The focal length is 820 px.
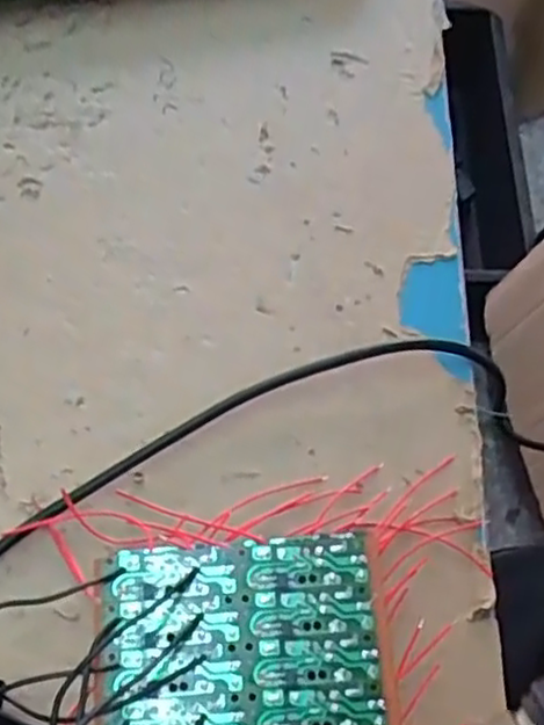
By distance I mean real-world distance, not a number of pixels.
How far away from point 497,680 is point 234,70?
1.032 feet

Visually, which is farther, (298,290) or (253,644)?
(298,290)

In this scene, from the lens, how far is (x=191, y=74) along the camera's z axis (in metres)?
0.429

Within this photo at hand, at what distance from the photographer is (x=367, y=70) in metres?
0.436

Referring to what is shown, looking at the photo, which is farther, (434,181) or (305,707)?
(434,181)

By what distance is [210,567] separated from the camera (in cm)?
27.4

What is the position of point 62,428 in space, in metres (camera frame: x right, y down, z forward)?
(-0.086, 0.028, 0.338)

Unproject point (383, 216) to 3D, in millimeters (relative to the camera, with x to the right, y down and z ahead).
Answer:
(52, -67, 394)

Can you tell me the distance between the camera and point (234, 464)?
0.331 meters

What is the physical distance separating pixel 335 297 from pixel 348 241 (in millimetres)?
31

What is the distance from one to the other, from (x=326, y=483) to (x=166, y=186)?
0.164m

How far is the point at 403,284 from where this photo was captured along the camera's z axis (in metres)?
0.377

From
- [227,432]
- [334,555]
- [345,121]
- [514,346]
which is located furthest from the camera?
[514,346]

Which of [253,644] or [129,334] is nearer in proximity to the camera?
[253,644]

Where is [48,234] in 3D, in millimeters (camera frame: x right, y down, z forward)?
(-101, -56, 383)

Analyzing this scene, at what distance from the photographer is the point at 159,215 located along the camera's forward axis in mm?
390

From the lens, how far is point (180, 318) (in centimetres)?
36.5

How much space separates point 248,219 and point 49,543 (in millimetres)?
172

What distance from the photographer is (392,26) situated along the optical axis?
17.58 inches

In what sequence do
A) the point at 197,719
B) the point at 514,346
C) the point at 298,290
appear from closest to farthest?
the point at 197,719 < the point at 298,290 < the point at 514,346

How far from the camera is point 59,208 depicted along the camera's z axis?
0.391m

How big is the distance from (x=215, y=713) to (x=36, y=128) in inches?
11.42

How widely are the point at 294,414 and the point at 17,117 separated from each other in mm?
206
